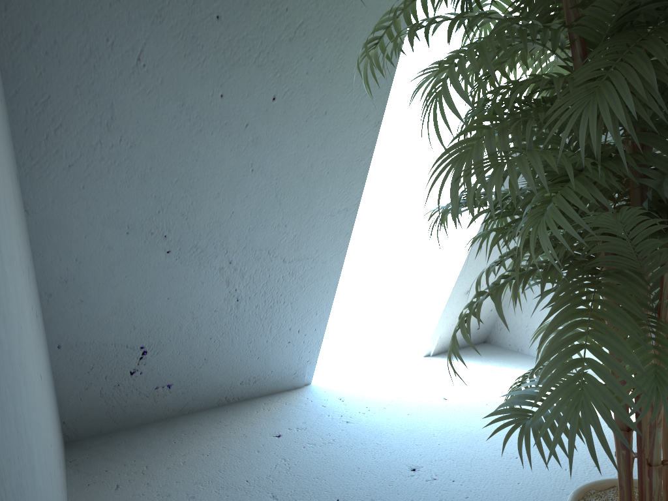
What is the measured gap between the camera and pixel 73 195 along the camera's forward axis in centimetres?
169

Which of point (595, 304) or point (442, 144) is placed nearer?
point (442, 144)

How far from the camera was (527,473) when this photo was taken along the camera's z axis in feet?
6.01

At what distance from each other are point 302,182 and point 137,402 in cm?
120

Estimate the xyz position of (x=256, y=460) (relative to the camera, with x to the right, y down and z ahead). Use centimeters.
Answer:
(-28, 76, 208)

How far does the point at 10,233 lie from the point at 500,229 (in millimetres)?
928

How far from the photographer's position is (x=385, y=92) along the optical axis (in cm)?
190

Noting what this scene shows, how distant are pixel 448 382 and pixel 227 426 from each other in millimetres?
1035

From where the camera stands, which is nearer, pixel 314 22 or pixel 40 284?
pixel 314 22

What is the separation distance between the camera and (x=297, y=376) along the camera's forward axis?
9.08 ft

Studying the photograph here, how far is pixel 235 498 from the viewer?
1.84m

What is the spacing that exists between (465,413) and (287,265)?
3.08ft

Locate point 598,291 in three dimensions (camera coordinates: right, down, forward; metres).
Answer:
(0.45, 0.07, 0.99)

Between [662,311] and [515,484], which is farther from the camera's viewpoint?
[515,484]

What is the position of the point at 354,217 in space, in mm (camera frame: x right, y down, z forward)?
(79, -127, 2227)

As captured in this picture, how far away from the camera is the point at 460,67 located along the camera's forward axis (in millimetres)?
929

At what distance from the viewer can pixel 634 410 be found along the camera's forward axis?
896mm

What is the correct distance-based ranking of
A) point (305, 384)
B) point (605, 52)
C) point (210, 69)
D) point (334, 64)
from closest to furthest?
point (605, 52), point (210, 69), point (334, 64), point (305, 384)

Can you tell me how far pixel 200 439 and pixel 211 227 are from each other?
91cm

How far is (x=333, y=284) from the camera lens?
96.0 inches

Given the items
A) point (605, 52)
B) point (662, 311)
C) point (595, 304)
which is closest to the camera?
point (605, 52)

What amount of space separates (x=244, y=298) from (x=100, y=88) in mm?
1004

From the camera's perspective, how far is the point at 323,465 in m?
2.00
